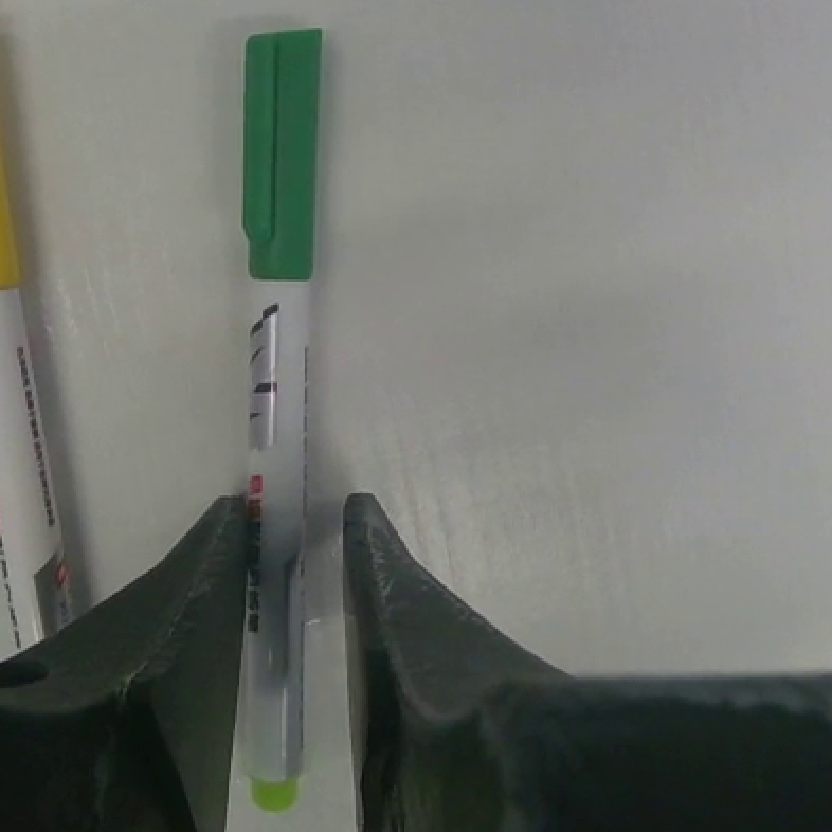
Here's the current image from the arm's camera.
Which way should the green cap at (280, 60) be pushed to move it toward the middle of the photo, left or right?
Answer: right
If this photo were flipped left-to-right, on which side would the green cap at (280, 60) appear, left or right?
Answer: right
